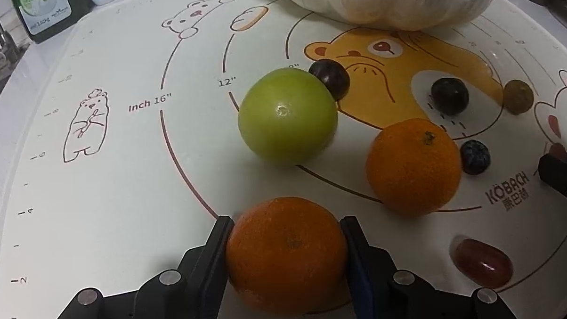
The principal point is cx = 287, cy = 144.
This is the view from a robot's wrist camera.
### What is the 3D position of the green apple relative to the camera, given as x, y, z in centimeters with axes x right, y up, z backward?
(0.1, 1.6, -12.4)

